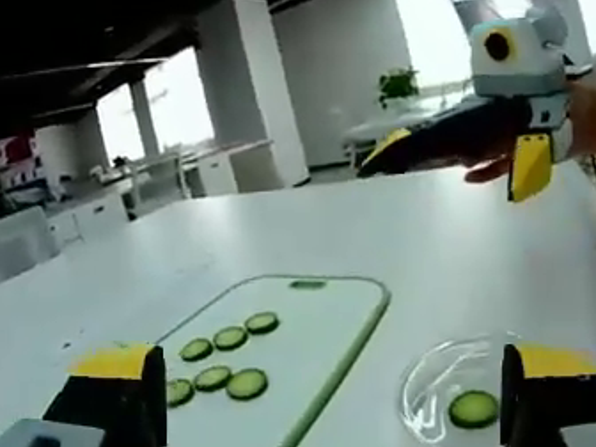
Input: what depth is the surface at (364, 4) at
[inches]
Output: 170.3 inches
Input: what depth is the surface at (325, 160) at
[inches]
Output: 212.5 inches
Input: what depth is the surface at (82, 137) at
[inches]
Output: 240.5 inches
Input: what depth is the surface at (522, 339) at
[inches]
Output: 9.2 inches
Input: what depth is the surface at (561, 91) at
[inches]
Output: 9.0 inches
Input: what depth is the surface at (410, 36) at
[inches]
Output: 163.5 inches
